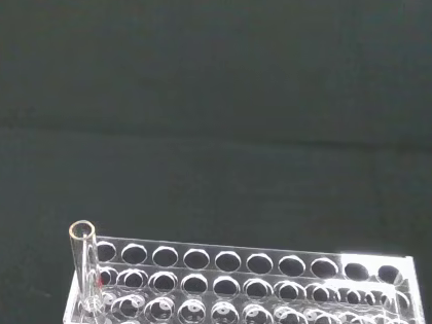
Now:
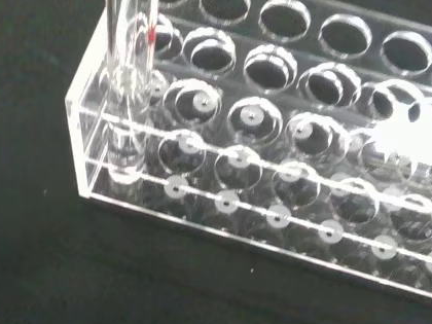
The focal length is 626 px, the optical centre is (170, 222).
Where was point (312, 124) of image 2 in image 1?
[190, 306]
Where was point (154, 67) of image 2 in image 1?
[105, 293]
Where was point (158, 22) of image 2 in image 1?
[102, 271]
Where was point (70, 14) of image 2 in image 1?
[53, 267]
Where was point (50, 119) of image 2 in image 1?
out of view
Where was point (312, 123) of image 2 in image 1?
[189, 305]
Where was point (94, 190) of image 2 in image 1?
out of view
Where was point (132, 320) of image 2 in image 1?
out of view
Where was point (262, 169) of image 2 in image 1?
out of view
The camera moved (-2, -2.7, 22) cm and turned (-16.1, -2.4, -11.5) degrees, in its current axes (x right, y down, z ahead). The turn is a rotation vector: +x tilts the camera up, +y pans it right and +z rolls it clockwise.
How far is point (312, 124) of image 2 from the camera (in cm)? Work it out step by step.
Match in image 1: (190, 306)
Lens distortion: small
Corrected for the turn = (190, 306) rotated by (16.1, 2.4, 11.5) degrees = (217, 135)
Disparity in x = 217 - 312 = -95 px
Pixels from centre = 217 - 170 = 47 px
Depth = (focal length × move right - pixels from centre × move ahead) / disparity = (626 × (-2) - 47 × 22) / (-95) = (-1252 - 1034) / (-95) = -2286 / (-95) = 24.1 cm
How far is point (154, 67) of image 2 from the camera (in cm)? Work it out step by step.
Match in image 1: (105, 293)
Lens distortion: small
Corrected for the turn = (105, 293) rotated by (16.1, 2.4, 11.5) degrees = (136, 105)
Disparity in y = 105 - 67 = 38 px
Pixels from centre = 105 - 222 = -117 px
Depth = (focal length × move down - pixels from centre × move ahead) / disparity = (626 × (-2.7) - (-117) × 22) / 38 = (-1690.2 - (-2574)) / 38 = 883.8 / 38 = 23.3 cm
